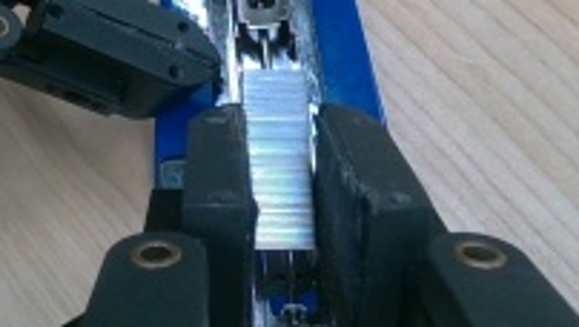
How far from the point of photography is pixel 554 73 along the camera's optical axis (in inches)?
6.71

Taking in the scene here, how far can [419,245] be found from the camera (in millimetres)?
75

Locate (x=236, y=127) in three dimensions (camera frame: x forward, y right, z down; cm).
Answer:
(8.9, -0.8, -0.5)

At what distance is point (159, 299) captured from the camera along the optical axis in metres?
0.061

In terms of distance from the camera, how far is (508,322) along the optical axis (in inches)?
2.40

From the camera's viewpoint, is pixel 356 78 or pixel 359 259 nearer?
pixel 359 259

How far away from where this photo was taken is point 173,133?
14.5 centimetres

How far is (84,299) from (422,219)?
100mm

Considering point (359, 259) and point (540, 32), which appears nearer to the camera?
point (359, 259)

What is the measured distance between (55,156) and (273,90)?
8.3 centimetres

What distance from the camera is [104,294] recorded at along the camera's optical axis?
61 mm

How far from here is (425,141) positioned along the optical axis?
162 mm

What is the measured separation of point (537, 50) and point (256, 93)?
0.105 m

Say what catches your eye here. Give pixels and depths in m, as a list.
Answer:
- staple strip (279,159): 0.096 m

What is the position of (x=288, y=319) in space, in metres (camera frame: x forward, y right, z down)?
(0.105, -0.001, 0.026)

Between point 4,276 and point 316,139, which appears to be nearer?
point 316,139

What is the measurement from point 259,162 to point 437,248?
0.033 meters

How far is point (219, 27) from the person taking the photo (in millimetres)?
144
